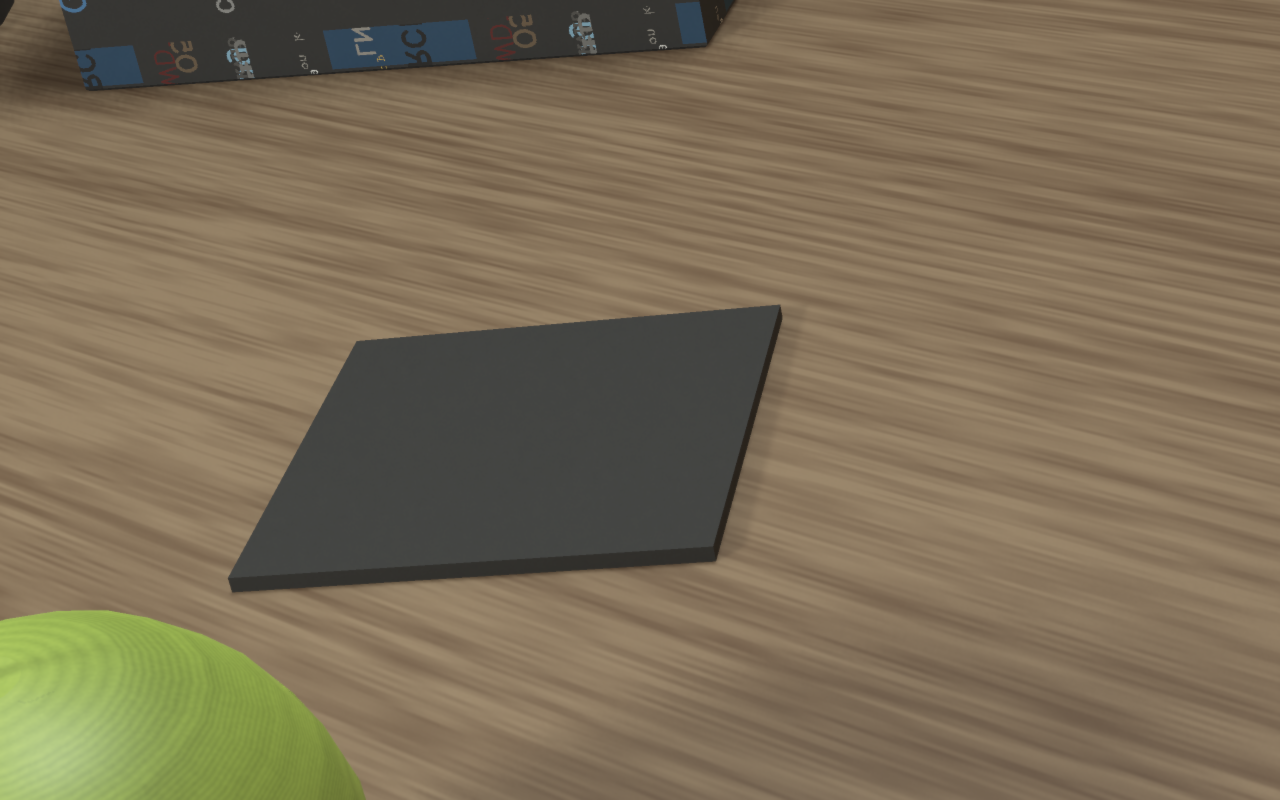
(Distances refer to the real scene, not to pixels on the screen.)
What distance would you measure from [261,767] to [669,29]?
1.208 feet

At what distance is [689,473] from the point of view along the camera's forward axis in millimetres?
479

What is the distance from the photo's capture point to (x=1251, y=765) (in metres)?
0.385

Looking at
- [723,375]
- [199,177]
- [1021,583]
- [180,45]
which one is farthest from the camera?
[180,45]

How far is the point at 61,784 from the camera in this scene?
308mm

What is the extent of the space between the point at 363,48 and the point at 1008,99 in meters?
0.172

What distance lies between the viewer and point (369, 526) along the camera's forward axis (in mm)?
483

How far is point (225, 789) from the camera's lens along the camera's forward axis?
1.033ft

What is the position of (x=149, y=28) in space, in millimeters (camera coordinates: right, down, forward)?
(-123, -93, 700)

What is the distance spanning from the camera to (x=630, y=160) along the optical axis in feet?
2.003

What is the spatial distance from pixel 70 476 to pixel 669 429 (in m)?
0.118

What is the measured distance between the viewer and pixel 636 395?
507 mm

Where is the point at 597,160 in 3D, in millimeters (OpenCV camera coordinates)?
(-9, -53, 614)

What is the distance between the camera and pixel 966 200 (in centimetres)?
56.1

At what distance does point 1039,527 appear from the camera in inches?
17.65

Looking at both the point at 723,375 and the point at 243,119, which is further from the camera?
the point at 243,119

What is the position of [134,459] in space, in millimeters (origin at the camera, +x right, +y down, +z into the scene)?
(-96, 11, 529)

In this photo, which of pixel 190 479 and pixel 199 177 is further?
pixel 199 177

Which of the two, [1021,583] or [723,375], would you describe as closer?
[1021,583]

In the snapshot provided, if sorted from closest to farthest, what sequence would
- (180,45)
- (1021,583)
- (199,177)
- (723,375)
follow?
(1021,583)
(723,375)
(199,177)
(180,45)

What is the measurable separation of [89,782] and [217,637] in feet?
0.516

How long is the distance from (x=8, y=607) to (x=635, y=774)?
0.136 m

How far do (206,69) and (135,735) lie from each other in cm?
40.8
